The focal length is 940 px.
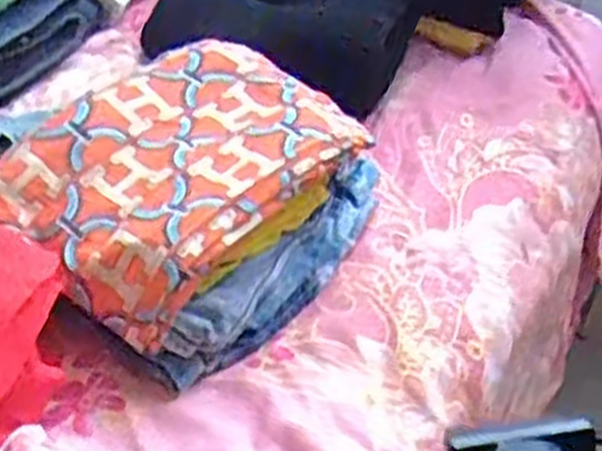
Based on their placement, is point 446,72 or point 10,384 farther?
point 446,72

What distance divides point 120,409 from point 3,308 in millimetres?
110

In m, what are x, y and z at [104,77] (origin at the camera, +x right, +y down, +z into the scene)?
(-0.174, -0.130, 0.826)

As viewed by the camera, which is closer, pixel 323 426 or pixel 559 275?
pixel 323 426

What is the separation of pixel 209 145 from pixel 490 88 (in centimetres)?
33.7

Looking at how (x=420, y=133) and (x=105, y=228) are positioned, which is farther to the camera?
(x=420, y=133)

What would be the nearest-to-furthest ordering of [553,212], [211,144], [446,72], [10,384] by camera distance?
[10,384] → [211,144] → [553,212] → [446,72]

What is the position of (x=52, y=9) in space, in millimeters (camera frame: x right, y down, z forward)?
(-235, -204, 884)

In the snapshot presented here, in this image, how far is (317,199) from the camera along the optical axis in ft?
2.350

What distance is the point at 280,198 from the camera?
653 mm

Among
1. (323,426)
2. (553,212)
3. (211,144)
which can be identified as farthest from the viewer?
(553,212)

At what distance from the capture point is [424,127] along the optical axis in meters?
0.861

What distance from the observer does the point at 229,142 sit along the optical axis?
2.209ft

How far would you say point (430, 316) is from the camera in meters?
0.698

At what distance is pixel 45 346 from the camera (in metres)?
0.640

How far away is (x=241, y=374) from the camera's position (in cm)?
64.0

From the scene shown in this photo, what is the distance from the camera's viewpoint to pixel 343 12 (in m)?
0.914

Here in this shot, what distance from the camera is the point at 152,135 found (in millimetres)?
681

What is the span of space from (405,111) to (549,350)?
0.260 meters

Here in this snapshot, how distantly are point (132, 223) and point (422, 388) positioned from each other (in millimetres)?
228

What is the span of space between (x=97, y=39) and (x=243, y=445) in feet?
1.520

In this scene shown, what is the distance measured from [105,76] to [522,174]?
0.376m

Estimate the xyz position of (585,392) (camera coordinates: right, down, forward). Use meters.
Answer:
(0.387, 0.230, 1.307)
